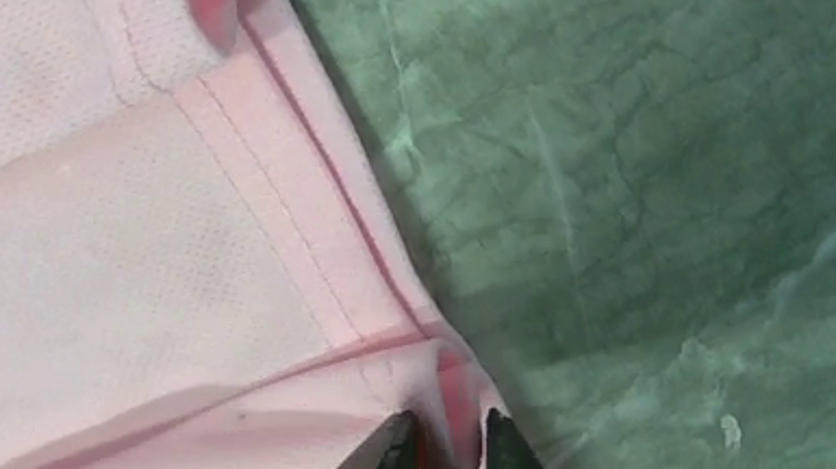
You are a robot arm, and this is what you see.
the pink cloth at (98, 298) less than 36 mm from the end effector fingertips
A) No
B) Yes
A
